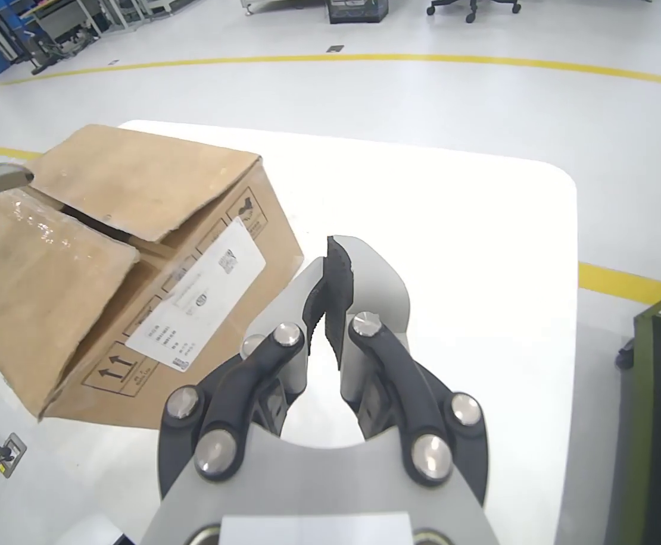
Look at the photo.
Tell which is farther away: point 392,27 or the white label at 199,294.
Point 392,27
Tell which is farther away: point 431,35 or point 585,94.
Point 431,35
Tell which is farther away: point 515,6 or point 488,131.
Point 515,6
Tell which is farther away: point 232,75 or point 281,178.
Point 232,75
